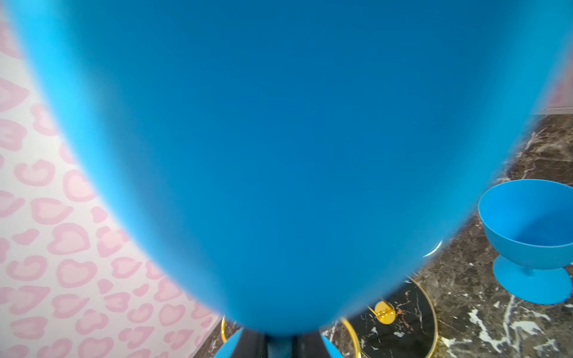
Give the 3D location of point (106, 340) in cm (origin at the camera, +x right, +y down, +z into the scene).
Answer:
(-45.5, 39.9, 52.5)

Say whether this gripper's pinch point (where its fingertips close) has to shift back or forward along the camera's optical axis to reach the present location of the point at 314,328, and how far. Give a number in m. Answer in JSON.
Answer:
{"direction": "back", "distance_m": 0.028}

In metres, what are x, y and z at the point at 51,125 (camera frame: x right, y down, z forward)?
(-0.477, -0.104, 0.418)

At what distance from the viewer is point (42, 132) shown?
0.413 meters

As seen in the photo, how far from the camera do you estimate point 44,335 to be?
46.2 centimetres

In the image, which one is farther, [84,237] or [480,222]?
[84,237]

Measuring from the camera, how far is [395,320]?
35.3 centimetres

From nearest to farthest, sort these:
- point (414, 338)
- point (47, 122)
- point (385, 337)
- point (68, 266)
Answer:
point (414, 338) → point (385, 337) → point (47, 122) → point (68, 266)

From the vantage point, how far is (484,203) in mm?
258

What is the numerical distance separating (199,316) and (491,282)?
2.374ft

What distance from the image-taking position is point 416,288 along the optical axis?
36.3 cm

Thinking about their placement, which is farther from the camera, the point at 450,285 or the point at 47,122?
the point at 47,122

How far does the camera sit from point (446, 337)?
31.8cm

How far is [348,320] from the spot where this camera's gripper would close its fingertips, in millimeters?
392

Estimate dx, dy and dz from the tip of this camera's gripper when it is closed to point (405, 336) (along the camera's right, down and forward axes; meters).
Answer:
(0.209, 0.196, 0.237)

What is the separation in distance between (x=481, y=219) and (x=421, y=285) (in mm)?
194

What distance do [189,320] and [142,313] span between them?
0.452 ft

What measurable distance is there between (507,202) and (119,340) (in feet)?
2.851

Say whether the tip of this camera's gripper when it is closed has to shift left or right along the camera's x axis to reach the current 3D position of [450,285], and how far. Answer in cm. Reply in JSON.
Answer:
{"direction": "right", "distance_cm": 30.0}

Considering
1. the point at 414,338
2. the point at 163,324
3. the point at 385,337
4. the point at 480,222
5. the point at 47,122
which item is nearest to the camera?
the point at 414,338

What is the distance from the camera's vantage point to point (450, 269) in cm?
36.4

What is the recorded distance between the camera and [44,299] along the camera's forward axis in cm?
45.3

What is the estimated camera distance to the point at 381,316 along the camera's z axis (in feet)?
1.210

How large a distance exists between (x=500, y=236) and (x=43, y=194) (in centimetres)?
78.1

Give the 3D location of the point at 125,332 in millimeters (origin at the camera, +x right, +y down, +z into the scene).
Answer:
(-419, 391, 544)

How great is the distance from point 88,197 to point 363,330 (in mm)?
647

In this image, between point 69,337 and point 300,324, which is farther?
point 69,337
